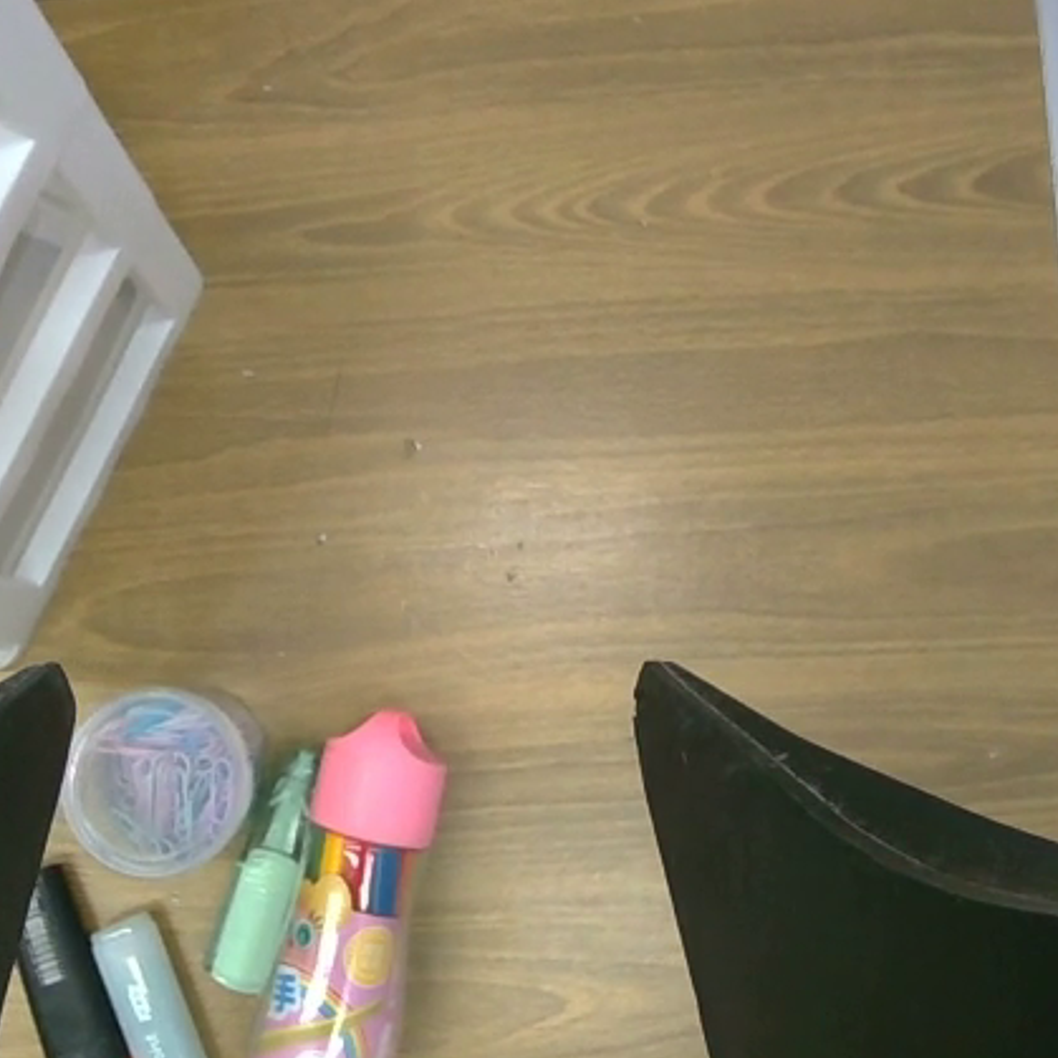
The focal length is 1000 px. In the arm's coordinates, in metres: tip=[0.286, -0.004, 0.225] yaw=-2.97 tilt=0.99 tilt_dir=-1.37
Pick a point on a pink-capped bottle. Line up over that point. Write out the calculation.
Pink-capped bottle: pixel (326, 1028)
Going straight down, the gripper lands at: (399, 679)
Gap right in the picture: about -0.022 m
Gap up in the picture: about -0.108 m
Picture right, in the arm's axes = (cos(yaw), sin(yaw)) = (cos(-2.97), sin(-2.97)) = (-0.985, -0.171)
Picture up, in the arm's axes = (-sin(yaw), cos(yaw)) = (0.171, -0.985)
Move = gap right * picture right + gap up * picture up = -0.022 * (-0.985, -0.171) + (-0.108) * (0.171, -0.985) = (0.003, 0.110) m
Target = tip + move = (0.286, -0.004) + (0.003, 0.110) = (0.289, 0.106) m
Length of the move = sqrt(0.003^2 + 0.110^2) = 0.110 m
Lined up before the move (within 0.02 m)? 0.110 >= 0.02, so no
